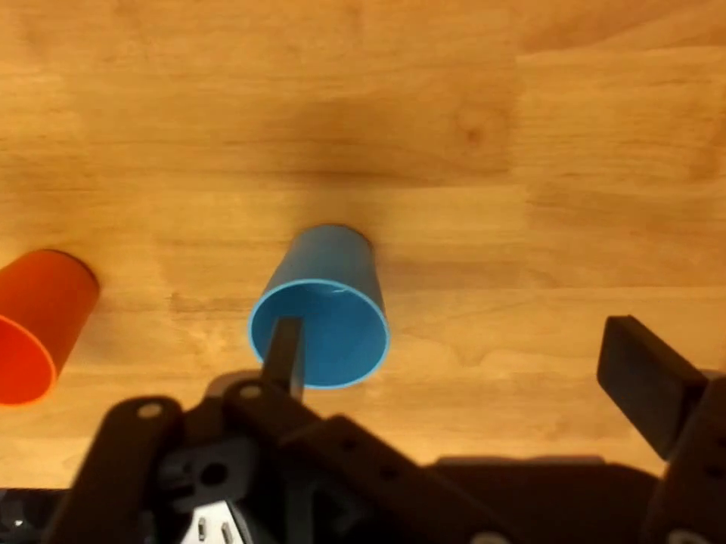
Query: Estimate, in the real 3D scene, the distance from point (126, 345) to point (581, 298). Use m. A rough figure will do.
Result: 0.34 m
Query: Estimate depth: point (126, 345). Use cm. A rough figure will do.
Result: 42 cm
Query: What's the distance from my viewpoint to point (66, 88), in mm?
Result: 319 mm
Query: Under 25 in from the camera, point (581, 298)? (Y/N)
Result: Y
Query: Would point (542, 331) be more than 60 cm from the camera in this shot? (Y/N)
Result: N
